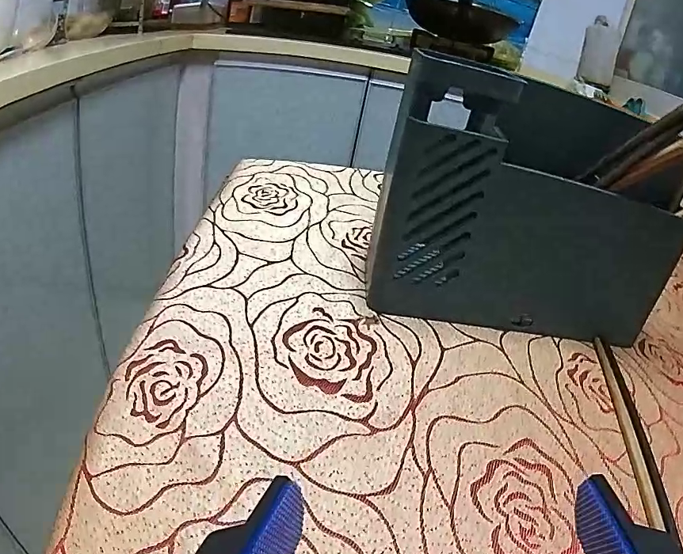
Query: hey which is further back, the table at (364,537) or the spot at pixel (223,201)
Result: the spot at pixel (223,201)
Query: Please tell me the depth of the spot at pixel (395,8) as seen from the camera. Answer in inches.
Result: 56.5 in
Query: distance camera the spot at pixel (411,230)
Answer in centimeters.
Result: 28.6 cm
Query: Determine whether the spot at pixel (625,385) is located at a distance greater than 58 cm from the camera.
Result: no
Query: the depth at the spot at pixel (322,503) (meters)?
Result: 0.187 m
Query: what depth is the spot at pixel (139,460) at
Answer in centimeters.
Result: 19.4 cm
